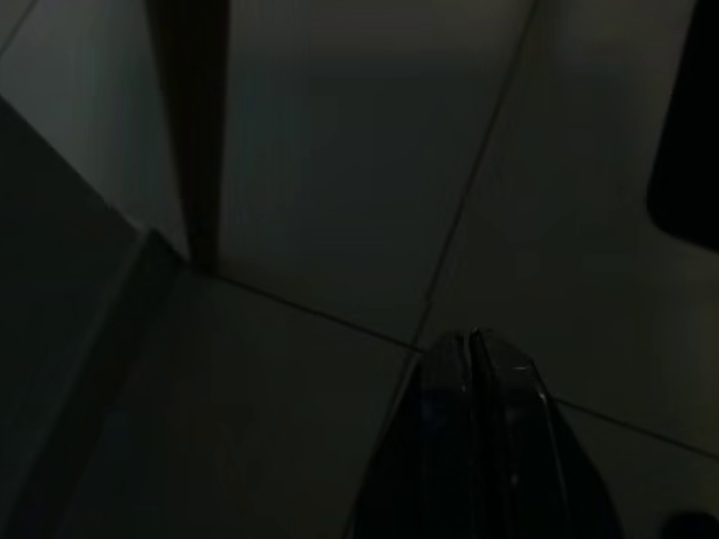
Compare the depth of the spot at x=487, y=15 and the spot at x=32, y=414. Which is farther? spot at x=487, y=15
So how far is the spot at x=32, y=414 from the spot at x=135, y=310 (inches)? Leave out the unit. 5.7
Can you tell how far the spot at x=24, y=478 is from the camera (inches)? Leave out the unit. 23.4
Would you say the spot at x=135, y=310 is behind the spot at x=60, y=360, depth-wise, from the camera's view? yes
Camera distance of the spot at x=655, y=223 (inches)? Leave out the unit. 29.7
Camera-to-spot at x=416, y=392 range (inches)? Leave out the unit. 3.4
